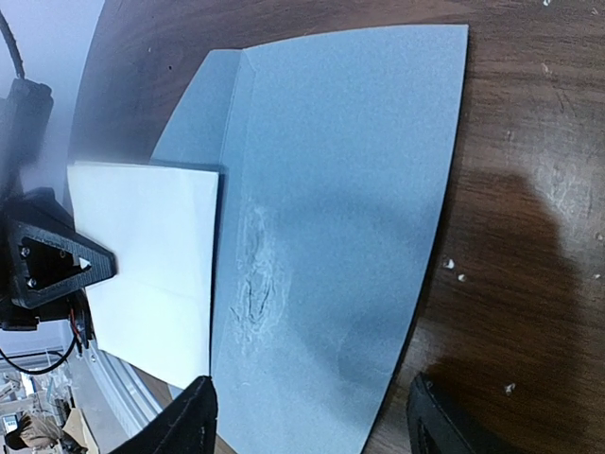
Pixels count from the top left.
how far between pixel column 73, row 39 and pixel column 287, row 35
I need it in mm.
=> about 596 mm
Please estimate how far pixel column 77, row 42 lies from pixel column 432, row 251. I need it in mm.
=> about 687 mm
Need to know how much deeper pixel column 77, row 42 is than pixel column 220, row 329. I need it in mm.
=> about 282 mm
Could you estimate how far pixel column 287, row 35 is from the camera in mm?
=> about 128 mm
